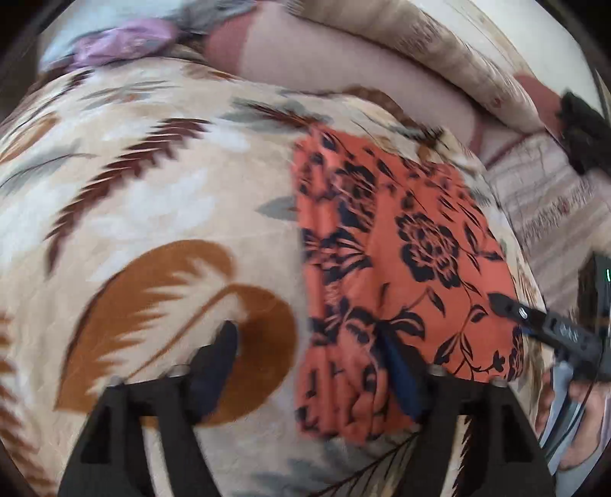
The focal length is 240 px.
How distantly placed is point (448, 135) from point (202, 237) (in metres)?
0.605

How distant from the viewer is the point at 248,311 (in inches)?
5.58

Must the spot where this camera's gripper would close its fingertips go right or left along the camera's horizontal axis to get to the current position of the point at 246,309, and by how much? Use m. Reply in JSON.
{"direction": "left", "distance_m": 0.036}

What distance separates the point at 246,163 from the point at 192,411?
8.96 inches

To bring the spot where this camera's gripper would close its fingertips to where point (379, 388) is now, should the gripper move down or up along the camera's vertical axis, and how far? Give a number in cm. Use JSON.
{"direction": "down", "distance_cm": 2.5}

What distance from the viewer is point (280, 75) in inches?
14.91

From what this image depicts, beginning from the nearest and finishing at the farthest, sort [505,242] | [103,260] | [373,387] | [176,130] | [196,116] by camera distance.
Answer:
[373,387]
[103,260]
[176,130]
[196,116]
[505,242]

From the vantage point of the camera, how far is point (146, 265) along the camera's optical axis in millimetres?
134

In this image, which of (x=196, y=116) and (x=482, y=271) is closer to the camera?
(x=482, y=271)

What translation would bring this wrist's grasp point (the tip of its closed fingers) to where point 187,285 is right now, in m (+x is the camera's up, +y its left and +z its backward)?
(0.020, 0.075, -0.007)

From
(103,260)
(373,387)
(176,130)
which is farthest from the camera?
(176,130)

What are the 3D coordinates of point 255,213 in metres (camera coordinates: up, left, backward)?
(0.042, 0.042, -0.195)

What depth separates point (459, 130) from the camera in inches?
19.45

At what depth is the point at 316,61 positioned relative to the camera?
1.186 ft

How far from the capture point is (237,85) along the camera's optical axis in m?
0.340

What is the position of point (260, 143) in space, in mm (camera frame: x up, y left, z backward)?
(142, 53, -252)

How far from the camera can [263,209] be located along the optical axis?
0.656 ft

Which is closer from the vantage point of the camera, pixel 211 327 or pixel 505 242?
pixel 211 327

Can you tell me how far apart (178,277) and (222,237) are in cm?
4.8

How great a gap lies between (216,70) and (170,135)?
0.299 metres

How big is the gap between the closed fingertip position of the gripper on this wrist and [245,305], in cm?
4.0

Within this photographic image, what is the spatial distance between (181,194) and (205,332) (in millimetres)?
127

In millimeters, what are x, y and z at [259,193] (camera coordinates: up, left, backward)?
(64, 42, -209)

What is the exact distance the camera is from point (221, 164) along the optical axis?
0.703 feet

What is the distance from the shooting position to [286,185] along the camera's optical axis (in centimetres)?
22.5

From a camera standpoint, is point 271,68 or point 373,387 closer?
point 373,387
